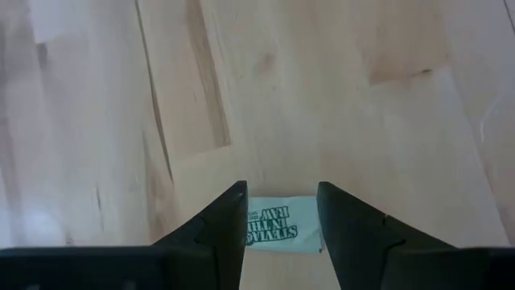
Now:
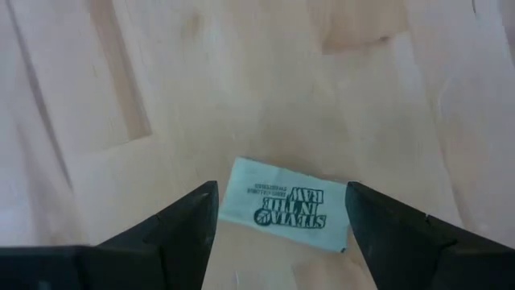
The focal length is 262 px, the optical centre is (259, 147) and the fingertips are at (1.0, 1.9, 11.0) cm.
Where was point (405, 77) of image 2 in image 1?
[447, 105]
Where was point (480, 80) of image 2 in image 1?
out of view
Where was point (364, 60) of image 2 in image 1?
[407, 91]
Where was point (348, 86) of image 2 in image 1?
[392, 112]
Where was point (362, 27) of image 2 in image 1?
[406, 62]
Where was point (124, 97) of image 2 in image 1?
[213, 115]
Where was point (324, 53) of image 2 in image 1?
[371, 85]
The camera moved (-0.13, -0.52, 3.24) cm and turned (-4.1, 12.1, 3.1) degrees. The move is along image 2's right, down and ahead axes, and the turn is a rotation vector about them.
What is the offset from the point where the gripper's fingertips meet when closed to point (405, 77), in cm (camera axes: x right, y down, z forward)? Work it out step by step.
Match in image 1: (447, 105)
Lens distortion: small
With the camera's turn undone = (447, 105) rotated by (4.1, -12.1, -3.1) degrees = (373, 84)
Disparity in x = 373 - 405 = -32 px
Pixels from centre = 373 - 259 = 114 px
Depth = (focal length × move right - pixels from centre × move ahead) / disparity = (262 × (-0.13) - 114 × 3.24) / (-32) = (-34.06 - 369.36) / (-32) = -403.42 / (-32) = 12.6 cm
Right of the camera = (x - centre x) × depth / focal length = (405 - 259) × 12.6 / 262 = 7.0 cm
Down from the camera = (y - centre y) × depth / focal length = (77 - 147) × 12.6 / 262 = -3.4 cm
From the fingertips = (right, down, depth) - fingertips = (7.0, -3.4, 12.6) - (1.0, 1.9, 11.0) = (6.0, -5.3, 1.6) cm
If I closed now, would that point be between the fingertips? no
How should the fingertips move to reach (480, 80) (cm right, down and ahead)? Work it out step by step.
Match in image 1: out of view, so can't triangulate
Depth by eye ≈ 12.5 cm
Right of the camera ≈ 10.7 cm
Down from the camera ≈ -3.2 cm
From the fingertips = (right, down, depth) - fingertips = (10.7, -3.2, 12.5) - (1.0, 1.9, 11.0) = (9.7, -5.1, 1.5) cm
If I closed now, would that point be between the fingertips? no
